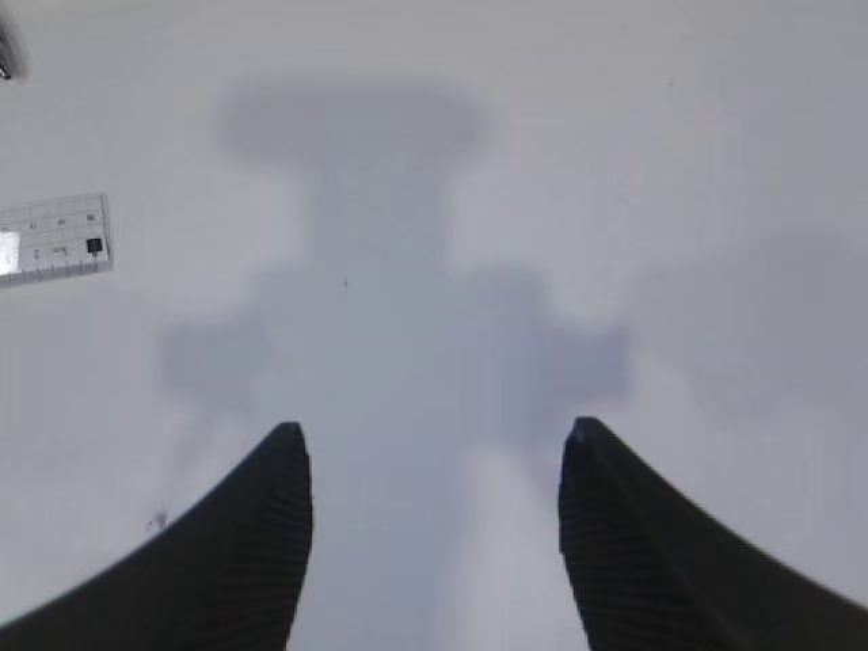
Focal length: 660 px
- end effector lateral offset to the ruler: 134 millimetres left
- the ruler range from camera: 245 millimetres
